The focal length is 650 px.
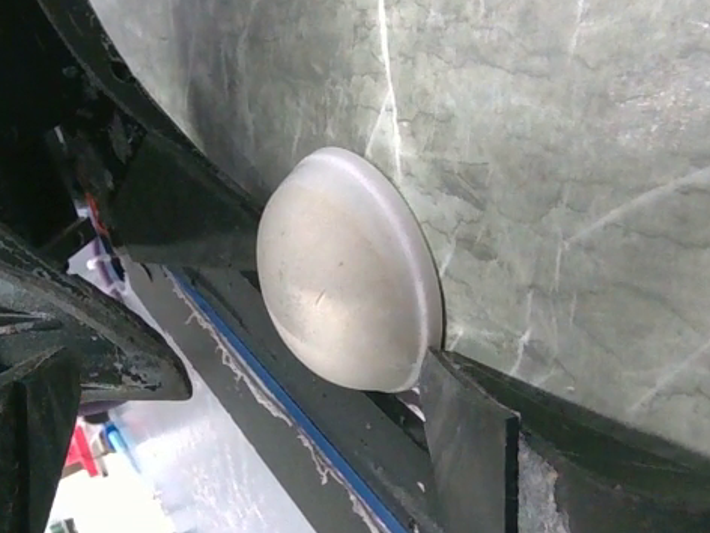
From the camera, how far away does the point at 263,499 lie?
0.315 metres

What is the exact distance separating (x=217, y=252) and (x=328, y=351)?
6.8 centimetres

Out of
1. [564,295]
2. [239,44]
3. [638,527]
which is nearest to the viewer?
[638,527]

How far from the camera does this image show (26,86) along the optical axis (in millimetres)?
196

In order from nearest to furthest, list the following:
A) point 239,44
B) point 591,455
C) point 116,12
point 591,455
point 239,44
point 116,12

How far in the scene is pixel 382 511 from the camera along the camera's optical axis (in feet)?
0.665

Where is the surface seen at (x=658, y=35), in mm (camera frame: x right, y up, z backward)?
(38, 29, -89)

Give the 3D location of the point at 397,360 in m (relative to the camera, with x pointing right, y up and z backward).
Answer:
(0.009, -0.022, -0.152)

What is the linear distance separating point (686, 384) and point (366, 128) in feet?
0.268

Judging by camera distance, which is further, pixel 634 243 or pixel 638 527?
pixel 634 243

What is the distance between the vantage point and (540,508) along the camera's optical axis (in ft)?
0.280

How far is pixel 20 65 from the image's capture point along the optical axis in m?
0.194

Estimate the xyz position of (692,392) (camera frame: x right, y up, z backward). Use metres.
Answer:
(0.049, -0.018, -0.101)

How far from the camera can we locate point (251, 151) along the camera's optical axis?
20.4 centimetres

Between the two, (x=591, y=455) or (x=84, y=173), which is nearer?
(x=591, y=455)

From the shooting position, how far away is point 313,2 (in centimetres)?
15.0

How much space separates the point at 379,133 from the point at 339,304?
0.040 metres

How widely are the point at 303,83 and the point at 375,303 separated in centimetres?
5.9

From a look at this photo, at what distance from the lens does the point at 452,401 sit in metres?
0.125

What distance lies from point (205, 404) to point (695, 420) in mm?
294

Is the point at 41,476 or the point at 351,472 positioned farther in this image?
the point at 351,472

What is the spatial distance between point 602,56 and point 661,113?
1.2 cm

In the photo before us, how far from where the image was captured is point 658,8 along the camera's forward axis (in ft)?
0.287
